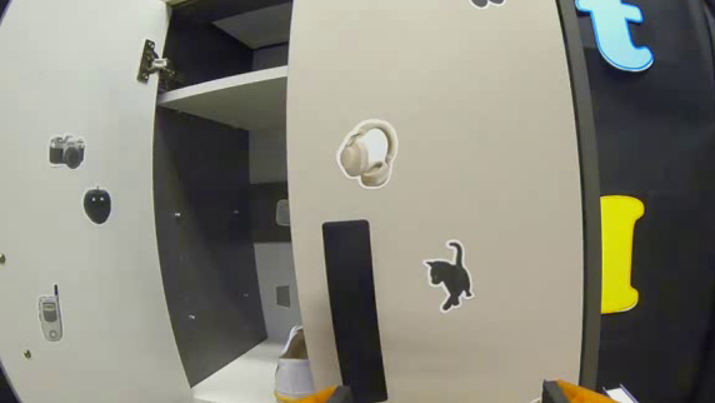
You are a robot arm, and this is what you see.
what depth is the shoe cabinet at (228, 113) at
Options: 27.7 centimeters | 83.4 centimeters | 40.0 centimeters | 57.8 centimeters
57.8 centimeters
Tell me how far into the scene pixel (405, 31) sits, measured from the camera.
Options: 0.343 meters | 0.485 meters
0.343 meters
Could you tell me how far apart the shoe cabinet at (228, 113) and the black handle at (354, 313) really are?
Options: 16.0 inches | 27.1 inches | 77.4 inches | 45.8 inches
16.0 inches
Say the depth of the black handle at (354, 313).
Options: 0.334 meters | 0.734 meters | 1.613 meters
0.334 meters
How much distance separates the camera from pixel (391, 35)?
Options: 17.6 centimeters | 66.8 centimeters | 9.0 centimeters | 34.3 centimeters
34.3 centimeters
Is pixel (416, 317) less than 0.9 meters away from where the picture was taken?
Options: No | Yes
Yes
